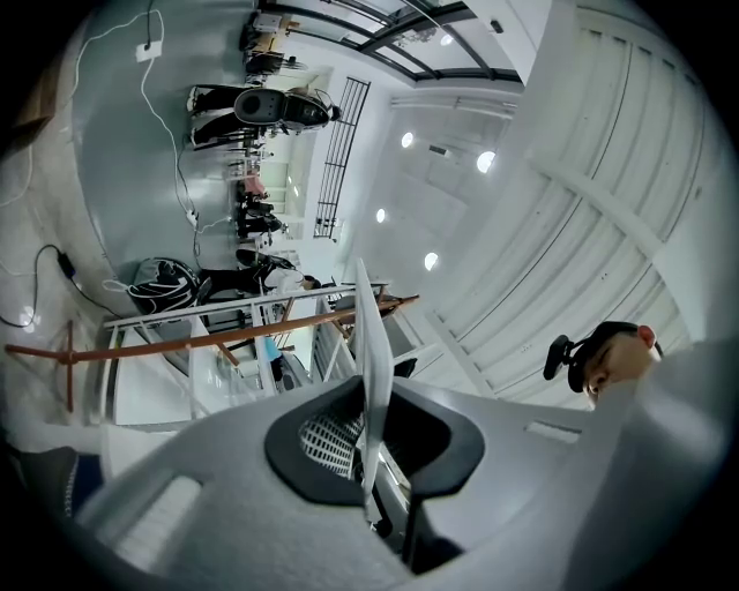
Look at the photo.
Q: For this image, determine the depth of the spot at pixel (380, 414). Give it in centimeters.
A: 8.1 centimeters
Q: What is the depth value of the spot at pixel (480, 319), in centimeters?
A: 163.7 centimeters
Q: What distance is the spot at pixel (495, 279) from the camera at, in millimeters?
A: 1454 millimeters
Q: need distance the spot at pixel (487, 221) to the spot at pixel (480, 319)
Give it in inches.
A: 38.8 inches
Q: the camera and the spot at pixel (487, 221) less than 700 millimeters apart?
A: No
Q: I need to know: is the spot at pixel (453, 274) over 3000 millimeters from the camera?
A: No
